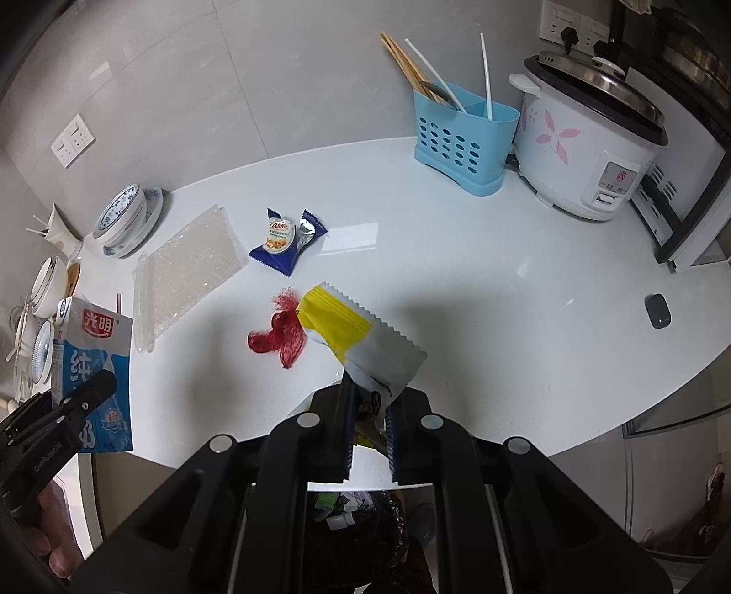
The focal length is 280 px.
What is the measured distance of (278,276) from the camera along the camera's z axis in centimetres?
35.3

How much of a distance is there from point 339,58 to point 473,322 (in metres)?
0.442

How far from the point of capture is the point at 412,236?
14.25 inches

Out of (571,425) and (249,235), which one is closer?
(571,425)

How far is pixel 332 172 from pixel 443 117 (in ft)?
0.684

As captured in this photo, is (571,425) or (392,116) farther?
(392,116)

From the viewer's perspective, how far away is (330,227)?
0.383 meters

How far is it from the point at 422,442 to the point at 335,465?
26 millimetres

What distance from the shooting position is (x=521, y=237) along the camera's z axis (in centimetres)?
34.6

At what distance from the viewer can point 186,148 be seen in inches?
16.56

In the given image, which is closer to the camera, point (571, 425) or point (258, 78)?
point (571, 425)

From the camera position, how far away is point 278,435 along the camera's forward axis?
6.9 centimetres

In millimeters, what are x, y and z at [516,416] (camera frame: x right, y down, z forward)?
(149, 122, 245)

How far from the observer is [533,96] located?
10.53 inches

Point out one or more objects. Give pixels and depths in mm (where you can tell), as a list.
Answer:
- blue snack packet (286, 242): 337 mm
- yellow-silver wrapper (357, 338): 99 mm
- red mesh net (279, 336)
- black-lined bin (366, 530): 498 mm
- white countertop (457, 238): 354 mm

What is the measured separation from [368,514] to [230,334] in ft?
1.863

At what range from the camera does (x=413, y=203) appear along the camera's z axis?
0.391 m

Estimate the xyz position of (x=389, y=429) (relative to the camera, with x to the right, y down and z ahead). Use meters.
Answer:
(0.005, 0.041, 0.081)
